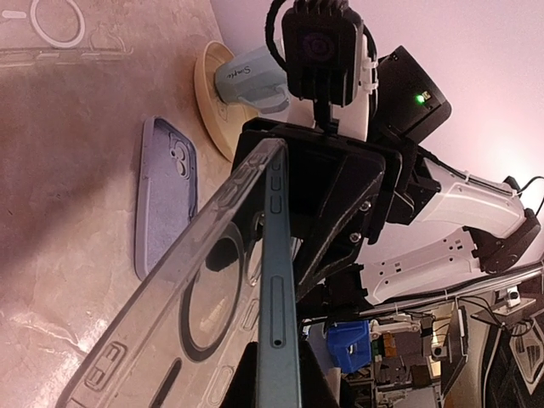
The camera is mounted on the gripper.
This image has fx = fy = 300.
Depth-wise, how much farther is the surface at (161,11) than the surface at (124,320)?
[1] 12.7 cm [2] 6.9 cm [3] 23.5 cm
[3] 23.5 cm
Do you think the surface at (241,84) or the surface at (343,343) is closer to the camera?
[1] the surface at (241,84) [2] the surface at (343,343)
[1] the surface at (241,84)
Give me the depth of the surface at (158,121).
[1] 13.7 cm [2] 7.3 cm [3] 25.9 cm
[3] 25.9 cm
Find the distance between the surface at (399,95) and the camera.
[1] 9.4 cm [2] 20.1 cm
[2] 20.1 cm
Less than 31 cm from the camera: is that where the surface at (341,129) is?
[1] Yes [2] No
[1] Yes
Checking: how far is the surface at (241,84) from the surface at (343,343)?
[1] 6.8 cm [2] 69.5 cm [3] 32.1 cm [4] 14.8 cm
[2] 69.5 cm
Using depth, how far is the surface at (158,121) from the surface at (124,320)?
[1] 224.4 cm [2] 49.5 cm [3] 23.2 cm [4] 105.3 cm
[3] 23.2 cm
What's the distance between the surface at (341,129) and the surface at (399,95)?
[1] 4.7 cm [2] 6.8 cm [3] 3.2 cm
[2] 6.8 cm
